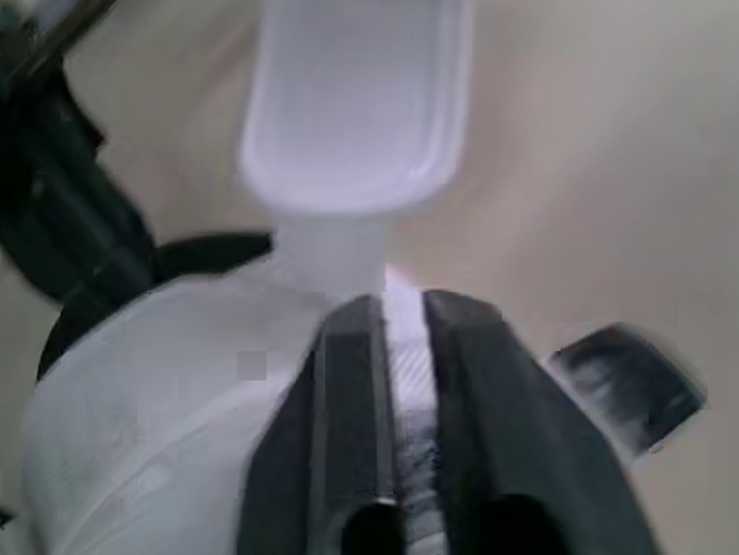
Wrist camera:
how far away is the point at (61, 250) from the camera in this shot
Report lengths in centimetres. 17.7
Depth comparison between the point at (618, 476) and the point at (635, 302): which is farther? point at (635, 302)
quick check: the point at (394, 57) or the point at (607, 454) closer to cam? point at (607, 454)
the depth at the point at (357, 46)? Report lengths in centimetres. 14.4
